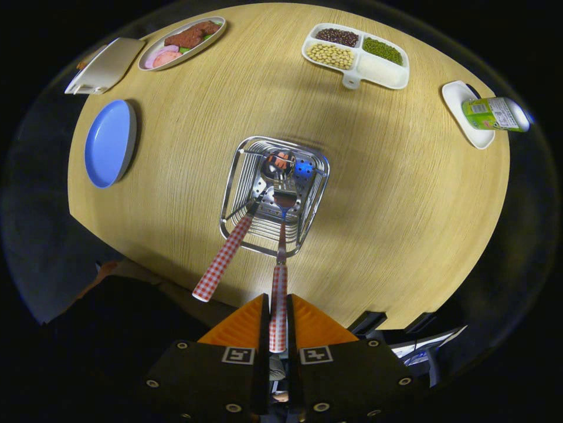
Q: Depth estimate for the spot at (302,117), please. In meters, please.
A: 0.218 meters.
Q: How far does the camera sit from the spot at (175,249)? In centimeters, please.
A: 31.1 centimeters.
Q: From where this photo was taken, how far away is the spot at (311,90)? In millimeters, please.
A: 203 millimeters.
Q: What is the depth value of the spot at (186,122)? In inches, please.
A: 9.4 inches.
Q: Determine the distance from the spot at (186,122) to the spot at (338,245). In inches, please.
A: 12.2 inches.
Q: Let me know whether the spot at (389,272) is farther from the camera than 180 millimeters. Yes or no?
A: Yes.
